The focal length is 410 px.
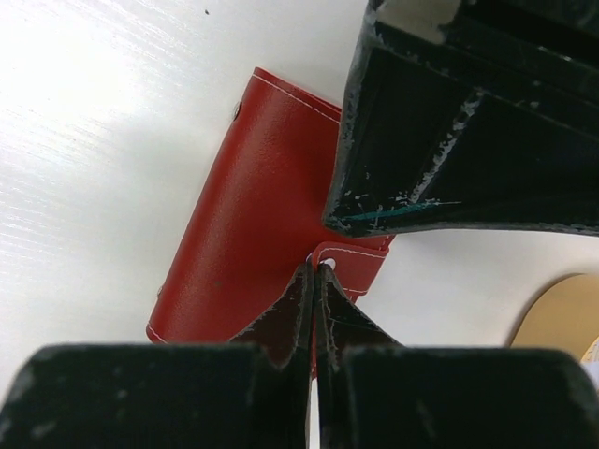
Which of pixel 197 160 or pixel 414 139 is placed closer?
pixel 414 139

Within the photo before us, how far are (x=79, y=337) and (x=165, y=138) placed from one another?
85mm

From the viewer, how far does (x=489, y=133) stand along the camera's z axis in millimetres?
84

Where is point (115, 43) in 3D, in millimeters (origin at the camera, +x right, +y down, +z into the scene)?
(-56, -55, 126)

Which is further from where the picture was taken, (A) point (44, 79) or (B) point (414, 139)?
(A) point (44, 79)

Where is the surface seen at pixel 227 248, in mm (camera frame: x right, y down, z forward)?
(-25, 8, 145)

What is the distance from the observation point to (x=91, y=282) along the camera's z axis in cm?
15.2

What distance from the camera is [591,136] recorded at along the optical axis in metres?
0.06

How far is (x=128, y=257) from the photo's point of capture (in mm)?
152

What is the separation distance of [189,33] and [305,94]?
0.137 ft

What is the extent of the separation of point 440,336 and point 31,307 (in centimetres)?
19.1

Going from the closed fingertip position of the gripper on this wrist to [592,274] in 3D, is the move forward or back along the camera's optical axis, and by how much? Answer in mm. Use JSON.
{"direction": "forward", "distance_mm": 86}

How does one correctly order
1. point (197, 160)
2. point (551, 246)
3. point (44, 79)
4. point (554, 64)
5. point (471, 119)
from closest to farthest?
point (554, 64) < point (471, 119) < point (44, 79) < point (197, 160) < point (551, 246)

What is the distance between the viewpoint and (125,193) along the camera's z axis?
0.14 metres

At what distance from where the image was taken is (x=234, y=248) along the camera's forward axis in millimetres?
145

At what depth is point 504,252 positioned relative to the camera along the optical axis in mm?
210

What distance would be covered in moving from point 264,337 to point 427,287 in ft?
0.46

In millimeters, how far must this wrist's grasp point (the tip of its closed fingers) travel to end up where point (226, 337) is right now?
45

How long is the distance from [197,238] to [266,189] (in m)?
0.03

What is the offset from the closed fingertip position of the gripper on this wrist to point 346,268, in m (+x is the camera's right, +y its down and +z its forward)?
(0.013, 0.000, 0.006)

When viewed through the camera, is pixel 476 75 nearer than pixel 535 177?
Yes

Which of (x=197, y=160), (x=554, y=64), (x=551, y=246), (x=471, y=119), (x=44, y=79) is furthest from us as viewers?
(x=551, y=246)

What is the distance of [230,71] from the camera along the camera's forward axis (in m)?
0.14

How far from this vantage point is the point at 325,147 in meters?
0.14

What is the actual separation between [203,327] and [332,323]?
8.2cm

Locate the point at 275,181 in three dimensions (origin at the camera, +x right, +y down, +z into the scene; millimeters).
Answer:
(-8, -15, 139)

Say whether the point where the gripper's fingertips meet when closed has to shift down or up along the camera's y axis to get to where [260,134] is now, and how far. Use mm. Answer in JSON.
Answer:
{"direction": "up", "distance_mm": 47}
